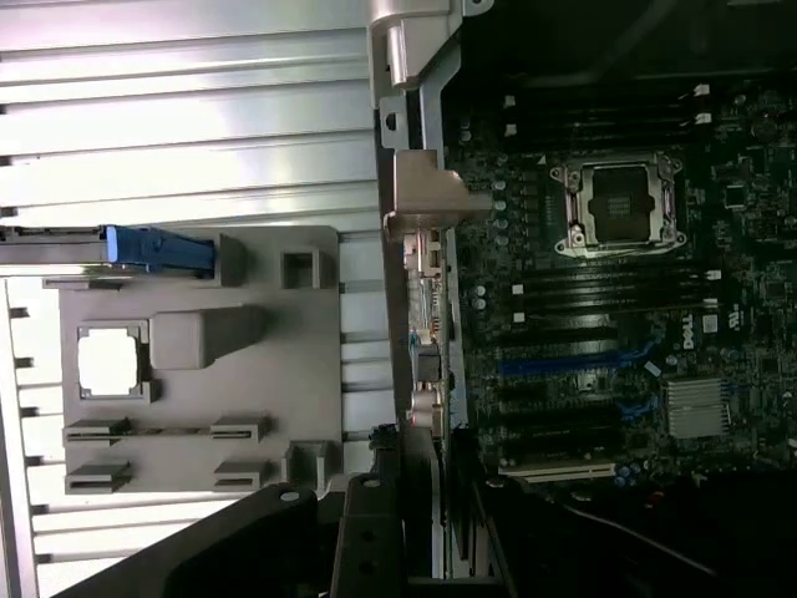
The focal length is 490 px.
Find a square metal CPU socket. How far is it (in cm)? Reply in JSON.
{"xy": [618, 196], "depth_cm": 36.6}
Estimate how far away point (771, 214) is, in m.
0.37
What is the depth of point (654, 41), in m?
0.31
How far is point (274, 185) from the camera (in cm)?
38.3
